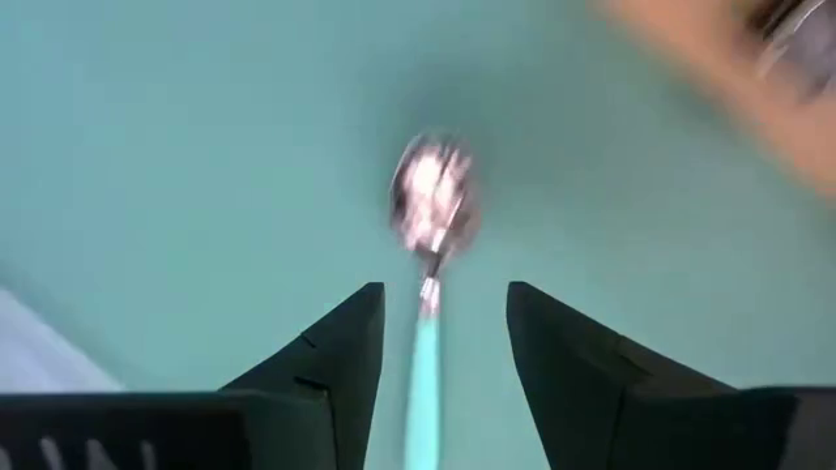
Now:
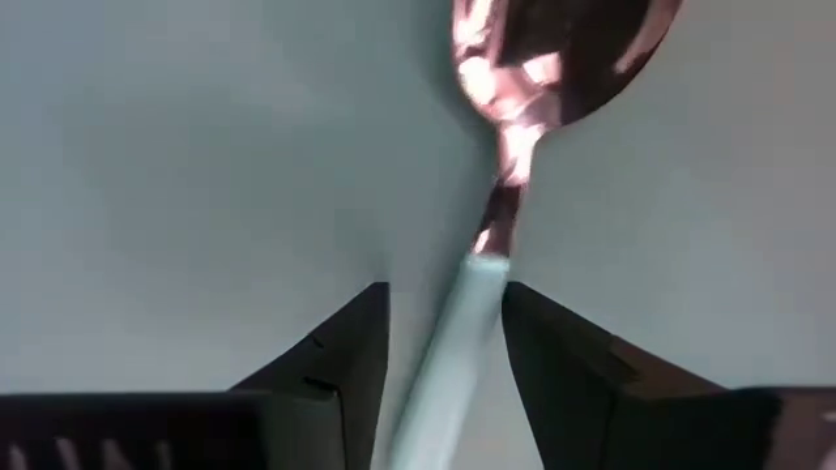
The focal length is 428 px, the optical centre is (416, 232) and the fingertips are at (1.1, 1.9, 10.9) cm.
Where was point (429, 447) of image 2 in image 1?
[417, 451]
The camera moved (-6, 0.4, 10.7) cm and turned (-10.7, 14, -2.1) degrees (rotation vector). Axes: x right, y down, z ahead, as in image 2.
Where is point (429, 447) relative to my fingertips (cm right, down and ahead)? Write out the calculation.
Match in image 1: (417, 451)
Lens distortion: small
With the camera's turn undone = (417, 451) rotated by (10.7, -14, 2.1) degrees = (308, 361)
Disparity in x = 308 - 429 = -121 px
Pixels from centre = 308 - 416 = -108 px
Depth = (focal length · move right - pixels from centre · move ahead) / disparity = (428 · (-6) - (-108) · 10.7) / (-121) = (-2568 - (-1155.6)) / (-121) = -1412.4 / (-121) = 11.7 cm
Right of the camera = (x - centre x) · depth / focal length = (429 - 416) · 11.7 / 428 = 0.4 cm
Down from the camera = (y - centre y) · depth / focal length = (447 - 232) · 11.7 / 428 = 5.9 cm
Offset = (right, down, depth) - fingertips = (0.4, 5.9, 11.7) - (1.1, 1.9, 10.9) = (-0.7, 4.0, 0.8) cm
Is that point where the fingertips would close? no
